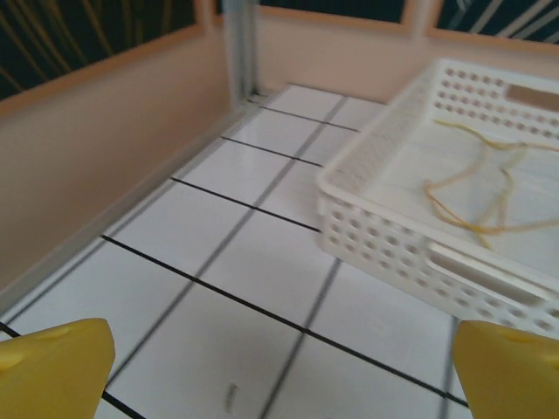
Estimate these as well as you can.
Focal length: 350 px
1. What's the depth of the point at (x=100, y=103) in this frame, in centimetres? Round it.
roughly 36 centimetres
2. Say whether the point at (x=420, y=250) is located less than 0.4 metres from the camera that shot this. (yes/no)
yes
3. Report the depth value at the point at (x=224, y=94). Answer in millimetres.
roughly 567 millimetres
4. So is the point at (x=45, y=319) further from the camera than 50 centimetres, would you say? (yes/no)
no
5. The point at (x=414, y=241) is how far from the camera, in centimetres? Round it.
roughly 23 centimetres
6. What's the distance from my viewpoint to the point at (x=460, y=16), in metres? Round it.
roughly 0.43 metres
